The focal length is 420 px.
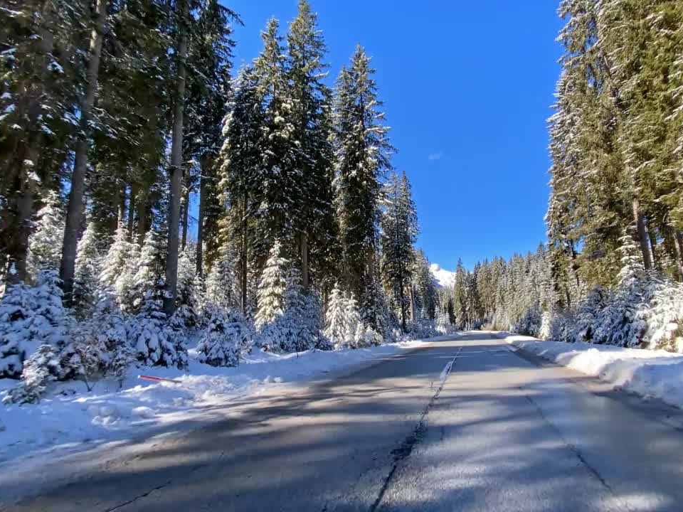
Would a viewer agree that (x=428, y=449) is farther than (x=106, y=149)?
No

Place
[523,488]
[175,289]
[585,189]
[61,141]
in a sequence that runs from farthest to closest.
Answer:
[585,189] → [175,289] → [61,141] → [523,488]

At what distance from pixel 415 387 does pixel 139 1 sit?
12684mm

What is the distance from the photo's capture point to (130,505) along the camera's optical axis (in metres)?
3.40

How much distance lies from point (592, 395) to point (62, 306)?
409 inches

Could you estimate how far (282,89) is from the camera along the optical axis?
25.0 m

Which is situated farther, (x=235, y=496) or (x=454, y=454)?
(x=454, y=454)

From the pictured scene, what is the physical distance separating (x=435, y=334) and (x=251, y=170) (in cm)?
4797

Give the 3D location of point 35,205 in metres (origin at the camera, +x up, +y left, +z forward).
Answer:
(1.45, 8.78, 13.20)

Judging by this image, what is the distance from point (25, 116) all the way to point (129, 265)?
12819 mm

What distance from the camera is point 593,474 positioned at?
3.44 metres

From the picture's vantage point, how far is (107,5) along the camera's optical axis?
12433mm

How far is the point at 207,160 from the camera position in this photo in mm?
26658

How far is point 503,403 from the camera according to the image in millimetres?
6652

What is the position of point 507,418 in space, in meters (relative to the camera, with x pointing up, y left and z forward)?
(-2.23, -2.29, 5.62)

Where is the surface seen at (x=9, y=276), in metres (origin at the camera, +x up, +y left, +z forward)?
(-0.49, 7.71, 10.75)

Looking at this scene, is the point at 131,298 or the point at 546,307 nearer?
the point at 131,298

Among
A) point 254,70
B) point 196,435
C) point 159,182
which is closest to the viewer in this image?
point 196,435

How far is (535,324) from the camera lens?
48838mm

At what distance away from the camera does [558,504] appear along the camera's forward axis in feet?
9.60

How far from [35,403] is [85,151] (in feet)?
23.8

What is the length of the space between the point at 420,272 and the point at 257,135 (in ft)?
177

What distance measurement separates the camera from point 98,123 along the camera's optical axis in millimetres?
11569
